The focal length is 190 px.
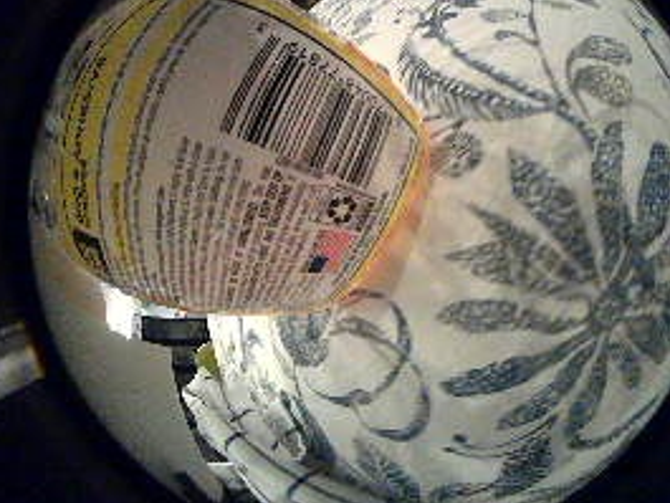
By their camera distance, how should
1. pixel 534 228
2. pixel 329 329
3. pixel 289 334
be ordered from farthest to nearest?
pixel 289 334 > pixel 329 329 > pixel 534 228

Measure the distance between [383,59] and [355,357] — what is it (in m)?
0.15

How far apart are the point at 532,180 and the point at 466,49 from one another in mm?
64

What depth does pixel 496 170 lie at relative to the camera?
3.8 cm

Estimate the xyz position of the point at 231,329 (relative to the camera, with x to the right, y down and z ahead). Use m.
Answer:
(-0.151, 0.117, 0.260)

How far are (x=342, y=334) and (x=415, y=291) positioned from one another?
0.04m

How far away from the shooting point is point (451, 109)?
4.6 centimetres

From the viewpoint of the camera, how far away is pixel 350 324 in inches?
3.28

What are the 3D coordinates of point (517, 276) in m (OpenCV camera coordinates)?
(0.047, 0.010, 0.036)

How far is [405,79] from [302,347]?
15.4 centimetres

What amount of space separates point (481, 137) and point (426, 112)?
2.5 centimetres

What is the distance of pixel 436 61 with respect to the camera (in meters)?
0.05

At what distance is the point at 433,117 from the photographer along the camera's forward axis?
51 millimetres

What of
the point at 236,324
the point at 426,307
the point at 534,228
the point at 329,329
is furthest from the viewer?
the point at 236,324

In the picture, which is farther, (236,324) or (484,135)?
(236,324)

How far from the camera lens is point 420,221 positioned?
0.190 ft

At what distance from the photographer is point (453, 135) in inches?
1.84

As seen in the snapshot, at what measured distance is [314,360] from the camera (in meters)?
0.10

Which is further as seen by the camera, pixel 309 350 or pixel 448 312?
pixel 309 350

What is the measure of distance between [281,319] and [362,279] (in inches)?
3.24

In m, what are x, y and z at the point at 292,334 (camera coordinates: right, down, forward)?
(-0.029, 0.054, 0.123)

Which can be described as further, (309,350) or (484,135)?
(309,350)

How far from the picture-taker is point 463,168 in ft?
0.15
